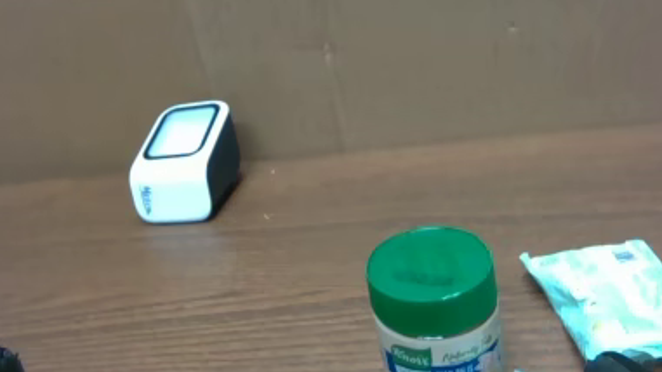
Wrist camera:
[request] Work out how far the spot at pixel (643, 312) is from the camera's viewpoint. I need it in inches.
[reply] Its depth is about 12.2 inches.
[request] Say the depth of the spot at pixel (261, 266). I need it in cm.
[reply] It's about 47.4 centimeters away.
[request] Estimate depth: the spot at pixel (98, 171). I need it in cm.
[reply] 77.0 centimeters.
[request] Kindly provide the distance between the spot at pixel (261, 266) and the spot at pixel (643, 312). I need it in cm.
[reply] roughly 28.1 centimeters
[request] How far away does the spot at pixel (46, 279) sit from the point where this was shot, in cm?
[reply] Its depth is about 52.9 centimeters.
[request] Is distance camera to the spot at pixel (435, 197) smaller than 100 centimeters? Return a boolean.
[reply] true
